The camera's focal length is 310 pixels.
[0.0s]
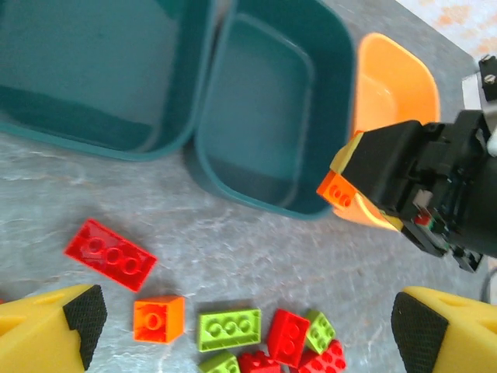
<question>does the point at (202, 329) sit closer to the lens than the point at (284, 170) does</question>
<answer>yes</answer>
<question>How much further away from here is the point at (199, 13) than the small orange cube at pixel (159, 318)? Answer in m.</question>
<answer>0.042</answer>
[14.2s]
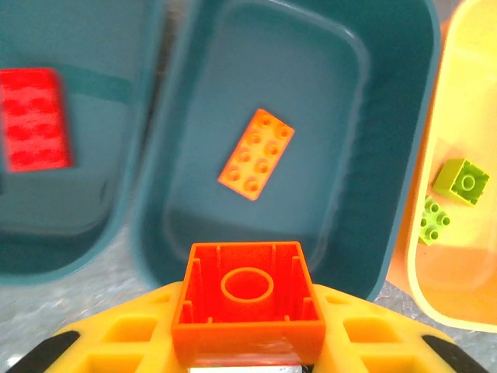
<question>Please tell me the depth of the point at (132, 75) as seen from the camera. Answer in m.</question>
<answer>0.220</answer>
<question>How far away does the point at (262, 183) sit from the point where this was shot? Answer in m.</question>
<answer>0.234</answer>
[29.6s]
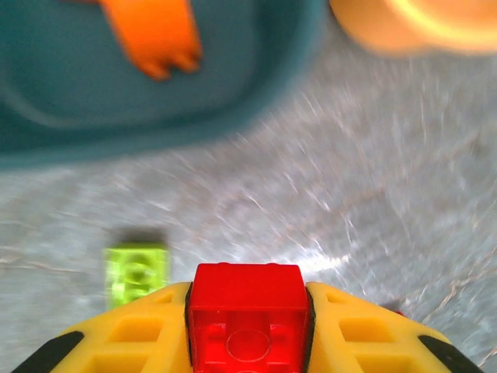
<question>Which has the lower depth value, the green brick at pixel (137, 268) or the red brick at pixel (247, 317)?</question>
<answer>red brick</answer>
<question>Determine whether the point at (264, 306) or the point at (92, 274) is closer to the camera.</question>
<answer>point at (264, 306)</answer>
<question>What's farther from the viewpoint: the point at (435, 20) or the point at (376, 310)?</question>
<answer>point at (435, 20)</answer>
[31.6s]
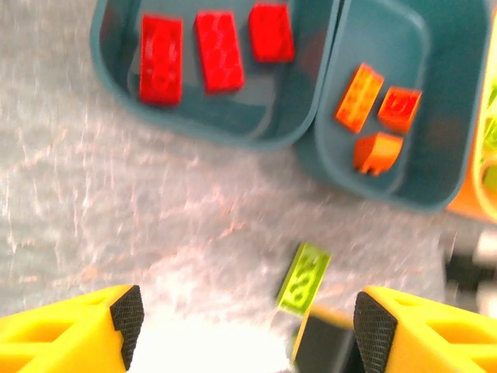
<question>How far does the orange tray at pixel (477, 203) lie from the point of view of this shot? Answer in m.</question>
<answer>0.294</answer>
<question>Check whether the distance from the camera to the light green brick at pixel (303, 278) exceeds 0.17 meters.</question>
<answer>yes</answer>
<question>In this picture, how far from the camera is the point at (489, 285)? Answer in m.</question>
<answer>0.141</answer>
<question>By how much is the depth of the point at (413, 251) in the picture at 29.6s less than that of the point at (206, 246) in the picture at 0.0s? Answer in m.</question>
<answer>0.104</answer>
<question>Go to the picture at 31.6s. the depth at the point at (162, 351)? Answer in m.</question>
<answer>0.259</answer>
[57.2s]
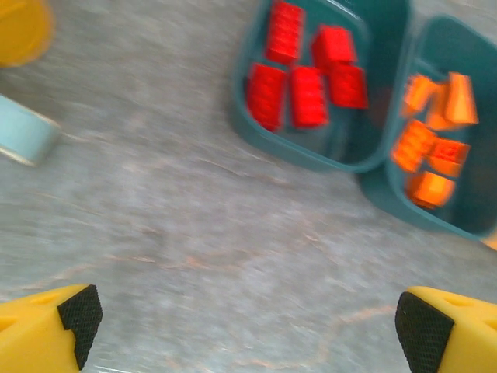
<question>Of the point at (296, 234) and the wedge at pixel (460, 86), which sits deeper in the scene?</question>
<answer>wedge at pixel (460, 86)</answer>
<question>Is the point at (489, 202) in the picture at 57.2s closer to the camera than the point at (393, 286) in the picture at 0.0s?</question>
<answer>yes</answer>
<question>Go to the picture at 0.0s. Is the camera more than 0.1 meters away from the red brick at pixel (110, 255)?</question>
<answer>yes</answer>
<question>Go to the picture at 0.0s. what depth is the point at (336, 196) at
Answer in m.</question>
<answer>0.251</answer>
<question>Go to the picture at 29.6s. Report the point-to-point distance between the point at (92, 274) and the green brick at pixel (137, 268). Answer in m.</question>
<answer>0.032</answer>
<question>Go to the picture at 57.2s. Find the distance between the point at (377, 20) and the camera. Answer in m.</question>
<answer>0.365</answer>
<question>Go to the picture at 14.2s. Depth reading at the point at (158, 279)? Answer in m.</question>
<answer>0.172</answer>
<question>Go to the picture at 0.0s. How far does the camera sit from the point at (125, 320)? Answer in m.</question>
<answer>0.257</answer>
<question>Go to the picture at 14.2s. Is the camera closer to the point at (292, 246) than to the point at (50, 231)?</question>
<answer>yes</answer>
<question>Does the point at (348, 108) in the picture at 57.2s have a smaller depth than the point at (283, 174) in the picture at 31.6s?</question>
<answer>no</answer>
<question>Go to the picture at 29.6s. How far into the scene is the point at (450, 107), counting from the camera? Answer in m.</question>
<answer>0.182</answer>
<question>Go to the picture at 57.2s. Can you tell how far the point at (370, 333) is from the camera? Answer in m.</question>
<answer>0.332</answer>
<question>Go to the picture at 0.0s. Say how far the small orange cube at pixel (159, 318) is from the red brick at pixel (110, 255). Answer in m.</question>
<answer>0.065</answer>
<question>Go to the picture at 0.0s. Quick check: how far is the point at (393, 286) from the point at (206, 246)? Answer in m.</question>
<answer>0.294</answer>
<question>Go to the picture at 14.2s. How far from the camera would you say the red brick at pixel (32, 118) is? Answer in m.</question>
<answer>0.191</answer>
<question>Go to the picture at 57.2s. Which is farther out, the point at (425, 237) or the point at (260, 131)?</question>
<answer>point at (425, 237)</answer>
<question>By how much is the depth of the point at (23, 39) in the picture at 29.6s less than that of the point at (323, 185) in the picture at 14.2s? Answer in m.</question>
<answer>0.103</answer>
